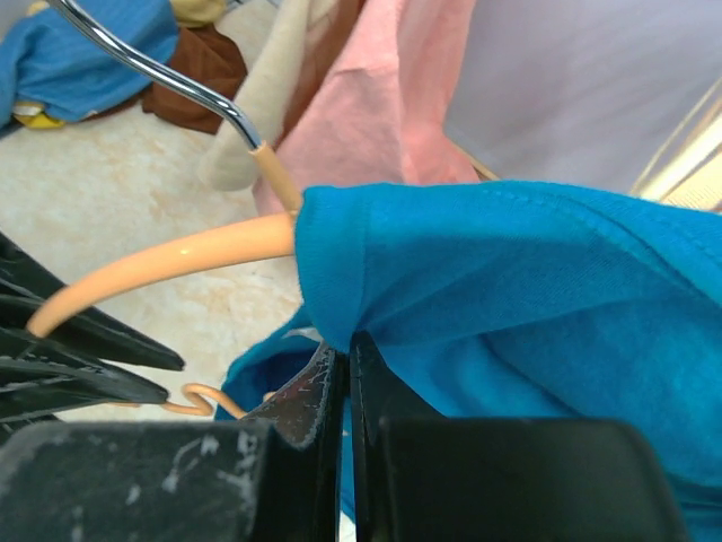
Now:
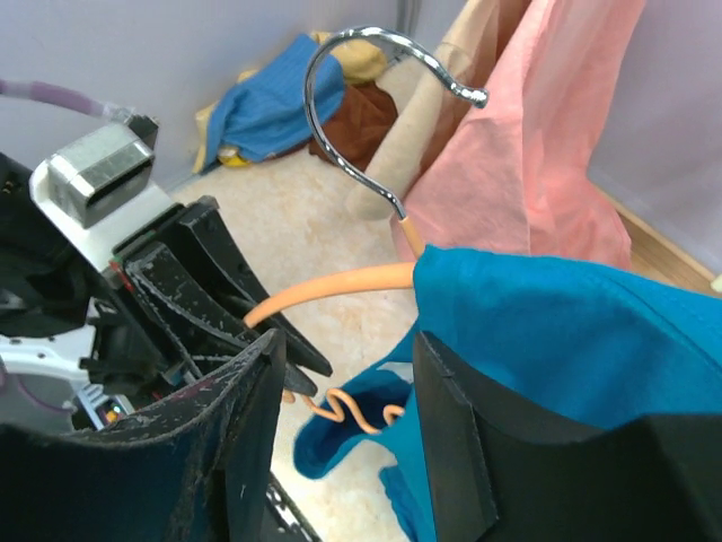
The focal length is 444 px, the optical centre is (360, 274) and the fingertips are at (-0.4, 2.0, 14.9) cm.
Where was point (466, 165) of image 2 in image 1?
[337, 124]
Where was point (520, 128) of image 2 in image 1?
[396, 80]
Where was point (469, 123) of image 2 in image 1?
[339, 75]
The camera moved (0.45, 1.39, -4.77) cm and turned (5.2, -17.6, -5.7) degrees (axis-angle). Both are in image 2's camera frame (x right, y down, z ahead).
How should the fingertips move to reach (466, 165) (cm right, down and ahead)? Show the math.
In image 1: (337, 124)
Lens distortion: small
Without the rotation = (337, 124) rotated by (-5.2, 17.6, 5.7) degrees = (488, 169)
Shift in x = 488 - 466 = 22 px
Pixels from centre = 488 - 360 = 128 px
Depth = (focal length × move right - pixels from centre × move ahead) / shift = (444 × 0.45 - 128 × (-4.77)) / 22 = (199.8 - (-610.56)) / 22 = 810.36 / 22 = 36.8 cm
Right of the camera = (x - centre x) × depth / focal length = (466 - 360) × 36.8 / 444 = 8.8 cm
Down from the camera = (y - centre y) × depth / focal length = (165 - 274) × 36.8 / 444 = -9.0 cm
From the fingertips = (right, down, depth) - fingertips = (8.8, -9.0, 36.8) - (-0.4, 2.0, 14.9) = (9.2, -11.0, 21.9) cm
Between the fingers? no
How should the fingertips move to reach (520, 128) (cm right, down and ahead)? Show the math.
In image 1: (396, 80)
Lens distortion: small
Without the rotation = (396, 80) rotated by (-5.2, 17.6, 5.7) degrees = (556, 125)
Shift in x = 556 - 520 = 36 px
Pixels from centre = 556 - 360 = 196 px
Depth = (focal length × move right - pixels from centre × move ahead) / shift = (444 × 0.45 - 196 × (-4.77)) / 36 = (199.8 - (-934.92)) / 36 = 1134.72 / 36 = 31.5 cm
Right of the camera = (x - centre x) × depth / focal length = (520 - 360) × 31.5 / 444 = 11.4 cm
Down from the camera = (y - centre y) × depth / focal length = (128 - 274) × 31.5 / 444 = -10.4 cm
From the fingertips = (right, down, depth) - fingertips = (11.4, -10.4, 31.5) - (-0.4, 2.0, 14.9) = (11.8, -12.4, 16.6) cm
Between the fingers? no
